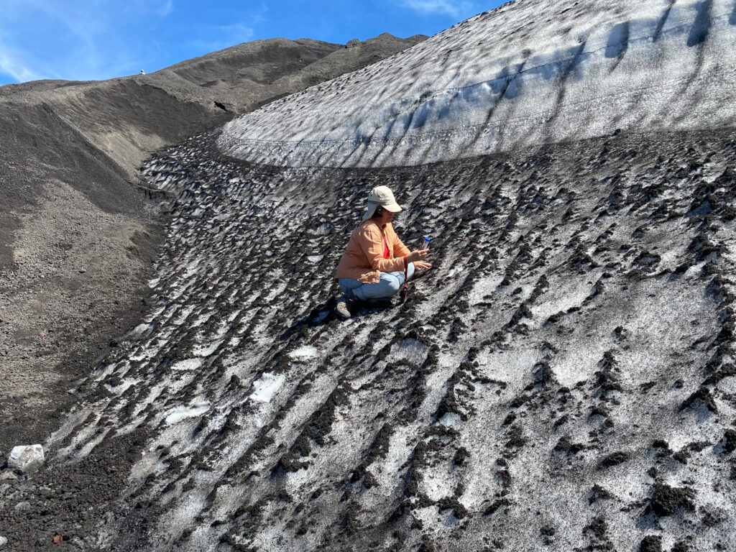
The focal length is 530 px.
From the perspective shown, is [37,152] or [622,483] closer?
[622,483]

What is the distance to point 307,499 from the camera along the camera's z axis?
3.72 m

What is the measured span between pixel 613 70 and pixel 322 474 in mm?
9292

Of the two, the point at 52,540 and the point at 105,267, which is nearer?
the point at 52,540

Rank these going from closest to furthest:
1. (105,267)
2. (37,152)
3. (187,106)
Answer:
(105,267) < (37,152) < (187,106)

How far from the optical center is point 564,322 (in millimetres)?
4566

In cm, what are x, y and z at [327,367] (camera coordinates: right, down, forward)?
(-40, 90, 520)

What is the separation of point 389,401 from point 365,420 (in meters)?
0.26

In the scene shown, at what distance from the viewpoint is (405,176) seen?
10516mm

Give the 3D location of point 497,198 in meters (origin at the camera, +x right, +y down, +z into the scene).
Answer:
(1.92, -1.16, 7.87)

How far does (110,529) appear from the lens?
4.14 m

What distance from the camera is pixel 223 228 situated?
11.5 meters

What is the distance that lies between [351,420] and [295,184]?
9.03 meters

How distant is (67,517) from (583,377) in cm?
430

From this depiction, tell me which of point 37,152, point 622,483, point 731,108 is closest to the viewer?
point 622,483

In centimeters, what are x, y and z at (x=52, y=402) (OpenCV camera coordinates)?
(-384, 154, 644)

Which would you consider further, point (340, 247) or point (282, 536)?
point (340, 247)

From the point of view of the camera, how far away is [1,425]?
19.7ft

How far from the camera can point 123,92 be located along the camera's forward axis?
23844 millimetres

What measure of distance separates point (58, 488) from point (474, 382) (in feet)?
12.7

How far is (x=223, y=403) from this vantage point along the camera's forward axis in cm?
521

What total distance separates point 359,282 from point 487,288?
138cm

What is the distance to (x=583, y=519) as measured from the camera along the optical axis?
2.90 meters
